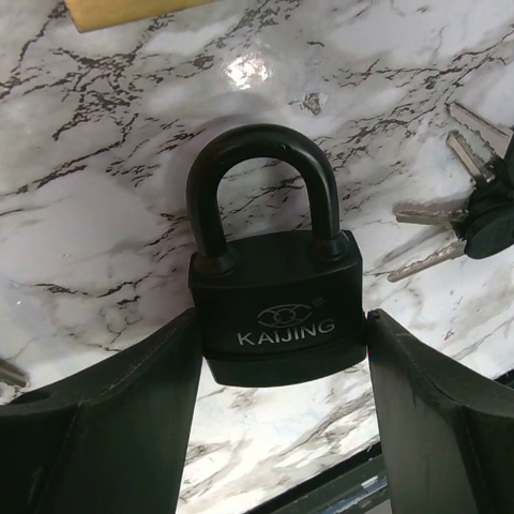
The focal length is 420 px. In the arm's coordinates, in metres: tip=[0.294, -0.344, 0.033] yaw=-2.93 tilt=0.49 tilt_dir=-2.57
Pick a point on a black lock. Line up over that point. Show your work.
Black lock: at (277, 297)
Where the gripper would land: (285, 314)
Gap right in the picture ≈ -0.007 m
Gap up in the picture ≈ 0.023 m
Picture right, in the arm's axes = (cos(yaw), sin(yaw)) = (cos(-2.93), sin(-2.93)) = (-0.978, -0.210)
Picture up, in the arm's axes = (-sin(yaw), cos(yaw)) = (0.210, -0.978)
Move = gap right × picture right + gap up × picture up = -0.007 × (-0.978, -0.210) + 0.023 × (0.210, -0.978) = (0.012, -0.021) m
Goal = tip + move = (0.294, -0.344) + (0.012, -0.021) = (0.306, -0.365) m
Length of the move = √(0.012² + (-0.021)²) = 0.024 m
Lined up before moving (within 0.02 m)? 0.024 ≥ 0.02, so no
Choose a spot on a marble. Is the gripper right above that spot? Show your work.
Marble: at (82, 127)
Where the gripper would land: (285, 314)
Gap right in the picture ≈ -0.044 m
Gap up in the picture ≈ 0.073 m
Picture right, in the arm's axes = (cos(yaw), sin(yaw)) = (cos(-2.93), sin(-2.93)) = (-0.978, -0.210)
Picture up, in the arm's axes = (-sin(yaw), cos(yaw)) = (0.210, -0.978)
Move = gap right × picture right + gap up × picture up = -0.044 × (-0.978, -0.210) + 0.073 × (0.210, -0.978) = (0.058, -0.062) m
Goal = tip + move = (0.294, -0.344) + (0.058, -0.062) = (0.352, -0.406) m
Length of the move = √(0.058² + (-0.062)²) = 0.085 m
Lined up (within 0.02 m)? 0.085 ≥ 0.02, so no
